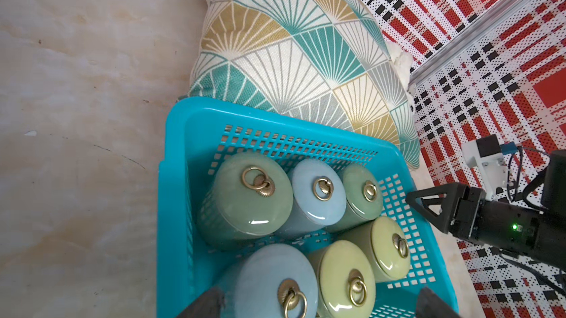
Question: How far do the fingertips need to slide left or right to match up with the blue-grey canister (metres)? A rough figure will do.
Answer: 0.04 metres to the left

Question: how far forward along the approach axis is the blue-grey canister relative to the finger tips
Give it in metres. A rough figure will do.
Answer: Approximately 0.06 metres

